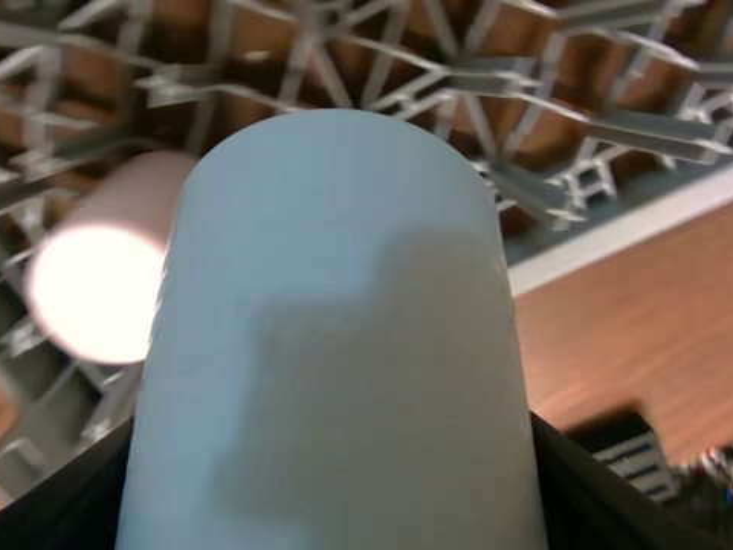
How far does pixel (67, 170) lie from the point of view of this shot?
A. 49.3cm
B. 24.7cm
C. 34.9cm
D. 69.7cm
B
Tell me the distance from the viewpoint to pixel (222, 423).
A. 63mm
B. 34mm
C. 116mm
A
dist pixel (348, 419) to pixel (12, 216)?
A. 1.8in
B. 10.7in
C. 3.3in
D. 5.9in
B
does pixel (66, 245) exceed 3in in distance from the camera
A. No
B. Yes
B
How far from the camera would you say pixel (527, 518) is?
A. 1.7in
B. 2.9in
B
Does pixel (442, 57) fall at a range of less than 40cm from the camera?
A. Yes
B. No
A
